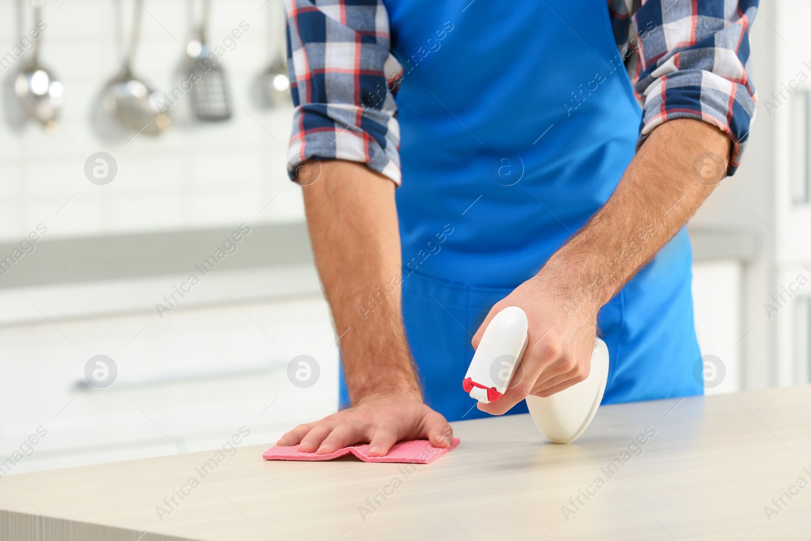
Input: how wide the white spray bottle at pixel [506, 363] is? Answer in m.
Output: Approximately 0.09 m.
